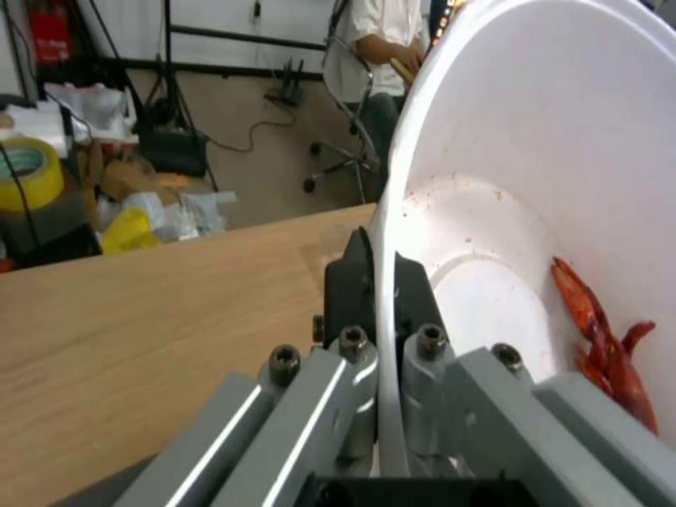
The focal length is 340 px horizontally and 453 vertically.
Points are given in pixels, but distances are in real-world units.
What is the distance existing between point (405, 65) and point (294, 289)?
3.870 feet

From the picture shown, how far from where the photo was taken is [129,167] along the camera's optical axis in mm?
1595

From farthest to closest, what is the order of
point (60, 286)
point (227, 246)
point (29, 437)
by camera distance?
point (227, 246), point (60, 286), point (29, 437)

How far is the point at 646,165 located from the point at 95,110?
1.727 metres

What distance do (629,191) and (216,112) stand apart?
102.31 inches

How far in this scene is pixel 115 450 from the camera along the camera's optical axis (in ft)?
1.287

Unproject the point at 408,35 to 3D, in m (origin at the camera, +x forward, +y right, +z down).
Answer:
(1.900, 0.399, -0.918)

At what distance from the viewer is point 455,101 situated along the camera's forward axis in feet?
0.599

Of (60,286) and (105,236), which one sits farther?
(105,236)

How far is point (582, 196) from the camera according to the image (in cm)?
22.0

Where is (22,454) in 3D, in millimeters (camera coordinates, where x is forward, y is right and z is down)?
(365, -338, 162)

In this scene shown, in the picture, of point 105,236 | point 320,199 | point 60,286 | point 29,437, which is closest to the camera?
point 29,437

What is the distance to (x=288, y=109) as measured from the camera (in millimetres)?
2832

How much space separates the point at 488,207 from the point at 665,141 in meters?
0.093

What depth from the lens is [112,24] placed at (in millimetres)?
2239

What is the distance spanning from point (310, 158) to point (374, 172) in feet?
1.633

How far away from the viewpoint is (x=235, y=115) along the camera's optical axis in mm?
2525

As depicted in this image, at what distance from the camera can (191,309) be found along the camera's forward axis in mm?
528

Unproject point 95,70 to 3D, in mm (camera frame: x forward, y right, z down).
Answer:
(2007, -1429, -819)

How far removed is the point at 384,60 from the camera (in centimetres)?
165.7

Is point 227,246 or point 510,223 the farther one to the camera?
point 227,246

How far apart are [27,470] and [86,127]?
129.3 centimetres

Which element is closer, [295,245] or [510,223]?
[510,223]
